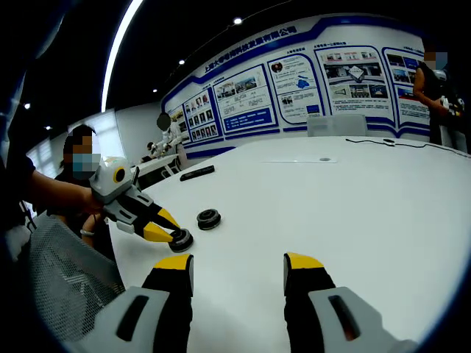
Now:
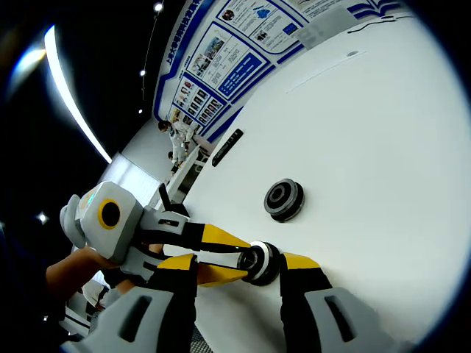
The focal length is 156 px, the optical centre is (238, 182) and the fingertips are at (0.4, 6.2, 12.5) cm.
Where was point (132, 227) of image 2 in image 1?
[122, 190]
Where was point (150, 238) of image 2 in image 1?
[126, 201]
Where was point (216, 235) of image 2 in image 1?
[166, 215]
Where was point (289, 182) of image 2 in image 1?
[216, 212]
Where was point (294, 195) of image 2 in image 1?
[214, 218]
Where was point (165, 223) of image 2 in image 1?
[141, 198]
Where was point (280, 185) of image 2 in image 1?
[210, 210]
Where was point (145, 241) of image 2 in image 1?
[122, 201]
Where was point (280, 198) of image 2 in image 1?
[206, 216]
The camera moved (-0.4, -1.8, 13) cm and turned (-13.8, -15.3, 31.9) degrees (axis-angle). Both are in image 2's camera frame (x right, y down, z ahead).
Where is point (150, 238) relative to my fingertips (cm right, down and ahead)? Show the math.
Same point in image 1: (126, 201)
Lens distortion: too large to triangulate
Estimated depth ≈ 14.5 cm
Right of the camera ≈ -9.8 cm
Down from the camera ≈ 6.3 cm
Offset = (right, down, depth) - fingertips = (-9.8, 6.3, 14.5) - (0.4, 6.2, 12.5) = (-10.2, 0.1, 2.0) cm
Is that point where the fingertips would close? no
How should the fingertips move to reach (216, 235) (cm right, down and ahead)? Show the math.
Same point in image 1: (166, 215)
Lens distortion: too large to triangulate
Estimated depth ≈ 14.0 cm
Right of the camera ≈ -2.1 cm
Down from the camera ≈ 5.1 cm
Offset = (right, down, depth) - fingertips = (-2.1, 5.1, 14.0) - (0.4, 6.2, 12.5) = (-2.5, -1.1, 1.5) cm
Is that point where the fingertips would close? maybe
